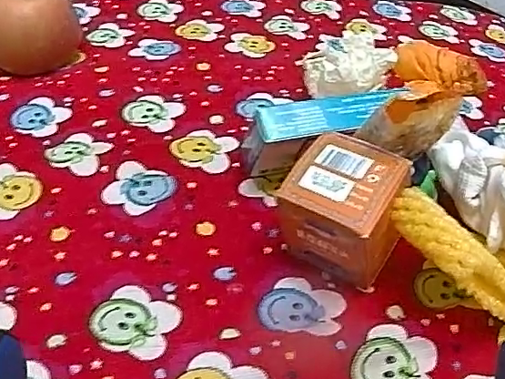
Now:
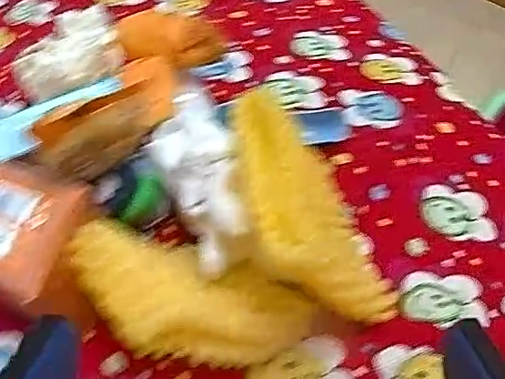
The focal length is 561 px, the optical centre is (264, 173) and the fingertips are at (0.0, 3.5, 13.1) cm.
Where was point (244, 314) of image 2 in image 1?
out of view
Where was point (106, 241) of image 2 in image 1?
[424, 204]
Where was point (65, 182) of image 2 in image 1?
[392, 155]
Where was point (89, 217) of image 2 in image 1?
[407, 185]
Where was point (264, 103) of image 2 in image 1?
out of view
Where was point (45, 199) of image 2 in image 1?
[376, 164]
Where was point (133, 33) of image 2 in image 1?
[412, 58]
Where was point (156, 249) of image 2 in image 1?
[454, 220]
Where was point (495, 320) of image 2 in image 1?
out of view
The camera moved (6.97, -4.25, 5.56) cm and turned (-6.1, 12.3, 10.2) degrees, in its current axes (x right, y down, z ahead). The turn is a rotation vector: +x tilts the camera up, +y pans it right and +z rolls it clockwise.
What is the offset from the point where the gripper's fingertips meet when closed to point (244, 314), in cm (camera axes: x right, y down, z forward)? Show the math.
Match in image 1: out of view, so can't triangulate
Depth ≈ 18.8 cm
Right of the camera = (x - centre x) · depth / focal length = (244 - 264) · 18.8 / 561 = -0.7 cm
Down from the camera = (y - centre y) · depth / focal length = (314 - 173) · 18.8 / 561 = 4.7 cm
Offset = (right, down, depth) - fingertips = (-0.7, 4.7, 18.8) - (0.0, 3.5, 13.1) = (-0.7, 1.2, 5.7) cm
Is that point where the fingertips would close? no
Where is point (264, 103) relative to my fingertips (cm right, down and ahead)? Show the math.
Match in image 1: out of view, so can't triangulate
Depth ≈ 20.2 cm
Right of the camera = (x - centre x) · depth / focal length = (264 - 264) · 20.2 / 561 = 0.0 cm
Down from the camera = (y - centre y) · depth / focal length = (103 - 173) · 20.2 / 561 = -2.5 cm
Offset = (right, down, depth) - fingertips = (0.0, -2.5, 20.2) - (0.0, 3.5, 13.1) = (0.0, -6.0, 7.1) cm
Is that point where the fingertips would close? no
